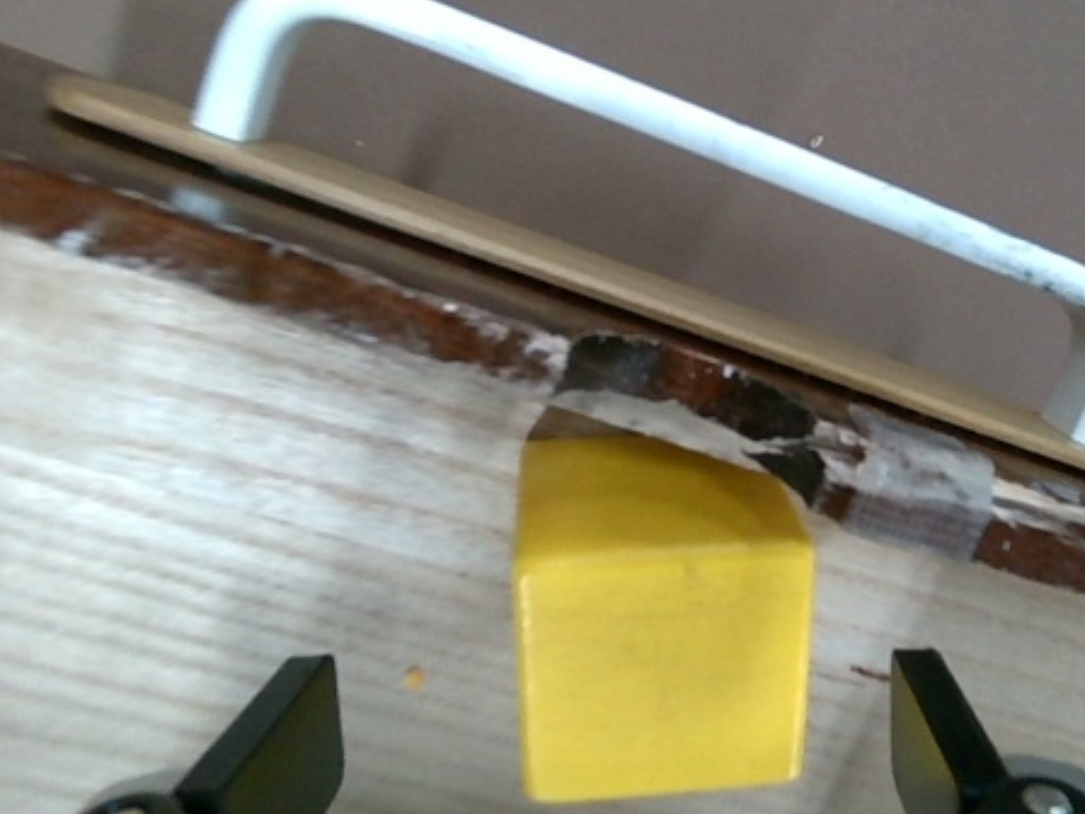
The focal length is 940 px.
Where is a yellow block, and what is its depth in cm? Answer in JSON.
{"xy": [664, 555], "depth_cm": 13.8}
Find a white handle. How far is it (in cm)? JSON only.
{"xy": [272, 15], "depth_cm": 13.3}
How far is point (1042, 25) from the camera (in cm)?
29.1
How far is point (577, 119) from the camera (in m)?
0.29
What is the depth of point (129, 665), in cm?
19.6
